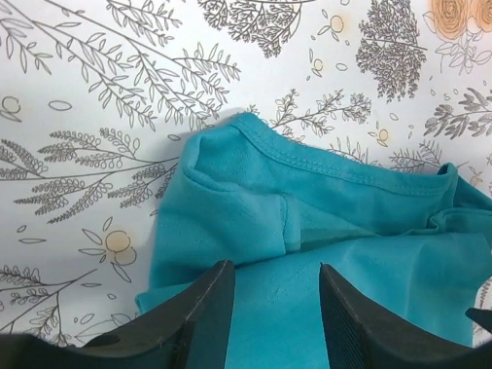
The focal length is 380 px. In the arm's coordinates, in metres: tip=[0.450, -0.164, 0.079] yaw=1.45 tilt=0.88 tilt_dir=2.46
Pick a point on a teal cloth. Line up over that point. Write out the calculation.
Teal cloth: pixel (258, 200)
Where the gripper would land: (231, 252)
Offset right in the image ≈ 0.012 m
Offset up in the image ≈ 0.024 m
Image right, in the arm's axes = (cos(yaw), sin(yaw)) = (cos(1.45), sin(1.45)) = (0.121, 0.993)
Image up, in the arm's axes = (-sin(yaw), cos(yaw)) = (-0.993, 0.121)
Move = offset right × image right + offset up × image up = 0.012 × (0.121, 0.993) + 0.024 × (-0.993, 0.121) = (-0.022, 0.015) m
Goal = tip + move = (0.450, -0.164) + (-0.022, 0.015) = (0.428, -0.149) m
Length of the move = √((-0.022)² + 0.015²) = 0.027 m
Lined up before the move (within 0.02 m)? 0.027 ≥ 0.02, so no
